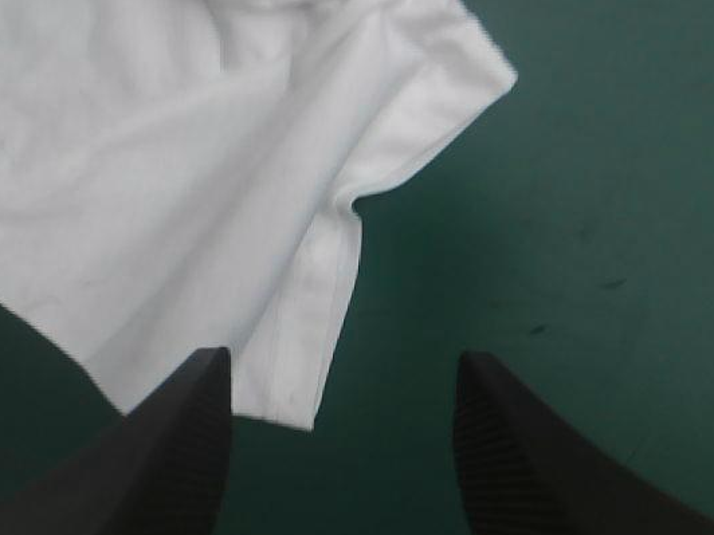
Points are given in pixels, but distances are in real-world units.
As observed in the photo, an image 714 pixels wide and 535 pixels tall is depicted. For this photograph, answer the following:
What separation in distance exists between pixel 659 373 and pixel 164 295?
194 millimetres

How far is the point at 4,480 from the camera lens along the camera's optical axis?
11.41 inches

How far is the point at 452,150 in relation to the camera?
0.253 meters

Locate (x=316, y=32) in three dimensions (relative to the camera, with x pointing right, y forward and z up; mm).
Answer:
(-15, 245, 89)

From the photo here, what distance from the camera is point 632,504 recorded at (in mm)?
76

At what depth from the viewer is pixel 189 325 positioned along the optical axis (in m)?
0.268

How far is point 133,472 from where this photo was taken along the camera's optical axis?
8.0cm

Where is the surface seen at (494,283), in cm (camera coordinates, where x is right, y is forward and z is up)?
(5.3, 25.9, -0.6)

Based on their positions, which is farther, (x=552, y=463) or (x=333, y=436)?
(x=333, y=436)

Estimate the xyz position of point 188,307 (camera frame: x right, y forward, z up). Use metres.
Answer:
(-0.068, 0.267, -0.016)

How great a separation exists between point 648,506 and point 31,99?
259 mm

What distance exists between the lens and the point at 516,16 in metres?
0.244

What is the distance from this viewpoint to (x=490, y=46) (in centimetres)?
24.2

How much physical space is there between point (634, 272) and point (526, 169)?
55 millimetres

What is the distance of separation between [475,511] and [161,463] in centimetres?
5.3

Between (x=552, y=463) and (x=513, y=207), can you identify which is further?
(x=513, y=207)

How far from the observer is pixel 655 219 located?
9.85 inches

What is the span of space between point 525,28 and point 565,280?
9.6 centimetres

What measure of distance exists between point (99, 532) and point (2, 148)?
0.239 meters

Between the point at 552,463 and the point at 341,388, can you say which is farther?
the point at 341,388

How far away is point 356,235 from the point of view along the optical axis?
0.255 meters
